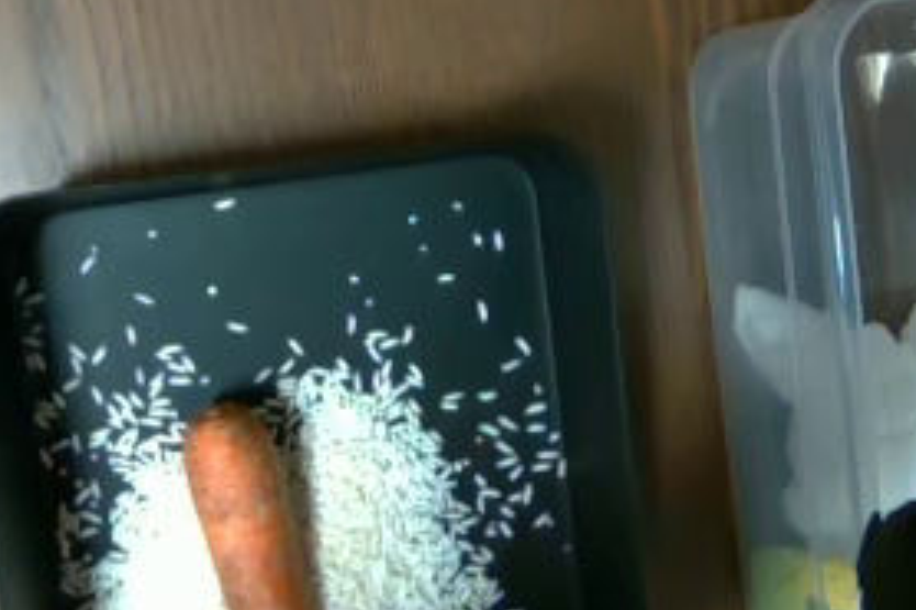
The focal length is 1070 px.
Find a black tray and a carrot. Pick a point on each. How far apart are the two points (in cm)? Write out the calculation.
Black tray: pixel (308, 229), depth ≈ 33.9 cm
Carrot: pixel (235, 476), depth ≈ 31.8 cm
Difference in the image plane ≈ 7.5 cm
Depth difference = 33.9 − 31.8 = 2.1 cm
Total distance = √(difference in the image plane² + depth difference²) = √(7.5² + 2.1²) = 7.8 cm
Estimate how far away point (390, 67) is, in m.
0.339
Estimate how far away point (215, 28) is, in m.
0.331
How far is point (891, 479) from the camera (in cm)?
34.6
